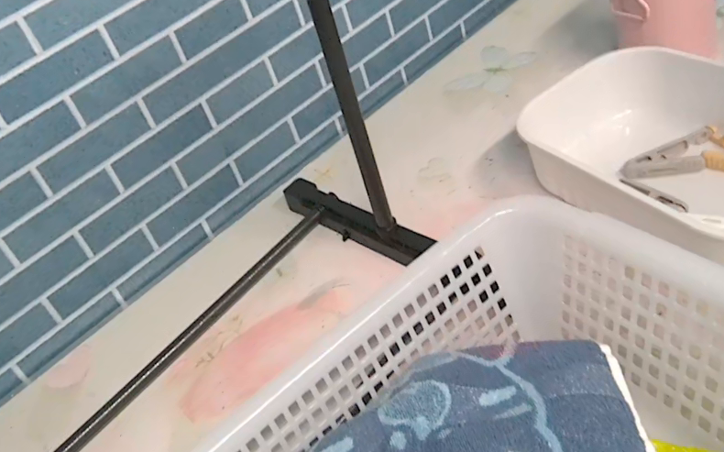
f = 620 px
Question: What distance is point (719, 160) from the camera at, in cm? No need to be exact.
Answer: 53 cm.

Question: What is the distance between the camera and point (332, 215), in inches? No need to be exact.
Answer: 24 in.

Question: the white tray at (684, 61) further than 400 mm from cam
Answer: Yes.

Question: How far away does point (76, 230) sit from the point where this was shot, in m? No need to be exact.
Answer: 0.62 m.

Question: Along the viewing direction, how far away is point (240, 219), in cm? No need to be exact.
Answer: 69 cm.

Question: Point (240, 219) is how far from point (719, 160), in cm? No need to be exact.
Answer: 46 cm.

